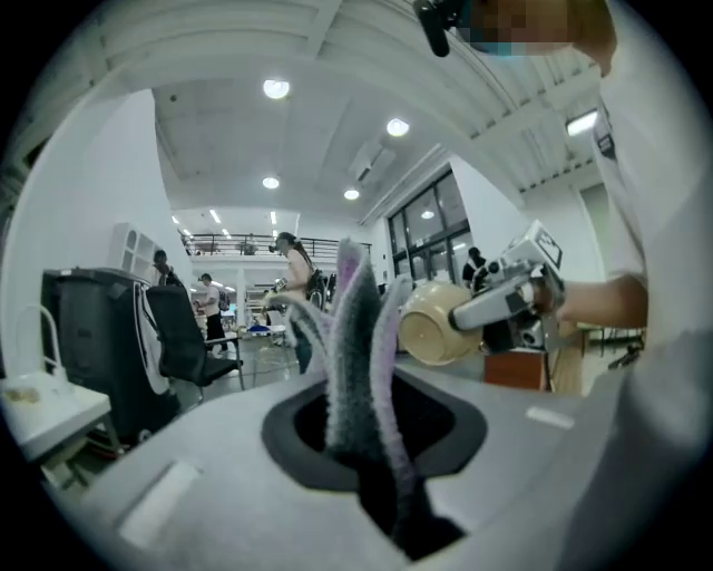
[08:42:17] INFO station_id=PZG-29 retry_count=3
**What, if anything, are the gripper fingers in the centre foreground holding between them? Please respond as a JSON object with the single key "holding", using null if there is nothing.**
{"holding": null}

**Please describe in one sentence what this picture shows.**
A fisheye view of a bright, high-ceilinged indoor workspace shows fuzzy grey-purple gripper fingers in the foreground, a person at the right using a metallic device to hold a beige bowl-like container, and several people in the background.

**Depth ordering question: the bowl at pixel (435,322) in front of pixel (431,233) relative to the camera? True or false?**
True

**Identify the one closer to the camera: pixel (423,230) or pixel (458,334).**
Pixel (458,334)

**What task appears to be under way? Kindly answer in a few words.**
Handling a beige bowl-like container.

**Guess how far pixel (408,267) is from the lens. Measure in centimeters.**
630 cm

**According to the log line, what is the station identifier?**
The station identifier is PZG-29.

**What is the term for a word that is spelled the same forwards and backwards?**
Such a word is called a palindrome.

